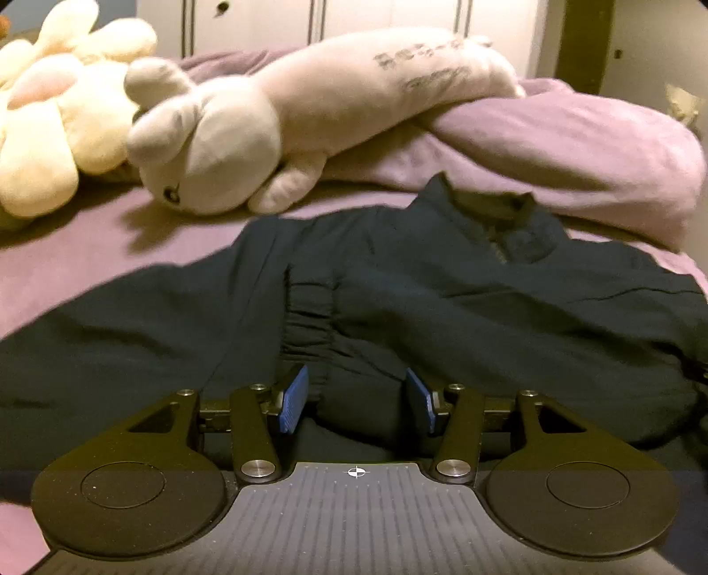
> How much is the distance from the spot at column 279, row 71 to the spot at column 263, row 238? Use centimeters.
22.2 cm
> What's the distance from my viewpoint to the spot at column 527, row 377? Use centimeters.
14.6 cm
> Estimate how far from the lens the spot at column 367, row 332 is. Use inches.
6.3 in
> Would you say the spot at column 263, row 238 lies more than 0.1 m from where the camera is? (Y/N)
Y
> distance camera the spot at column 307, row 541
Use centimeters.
4.2 cm
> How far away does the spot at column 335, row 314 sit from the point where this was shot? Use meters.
0.162 m
